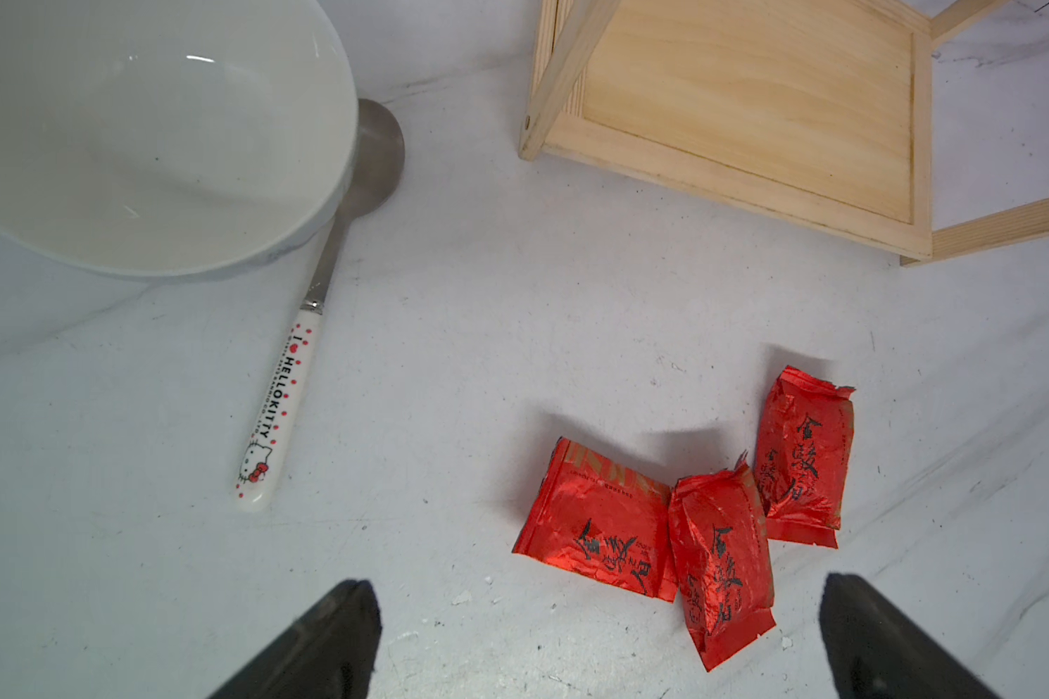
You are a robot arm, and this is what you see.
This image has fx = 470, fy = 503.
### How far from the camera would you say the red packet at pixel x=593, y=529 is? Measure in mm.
234 millimeters

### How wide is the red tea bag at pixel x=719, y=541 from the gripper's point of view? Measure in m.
0.051 meters

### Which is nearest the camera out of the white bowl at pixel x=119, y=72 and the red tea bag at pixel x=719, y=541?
The white bowl

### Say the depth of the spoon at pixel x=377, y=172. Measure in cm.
22.1 centimeters

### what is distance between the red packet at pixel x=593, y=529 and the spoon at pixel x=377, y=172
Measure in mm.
191 millimeters

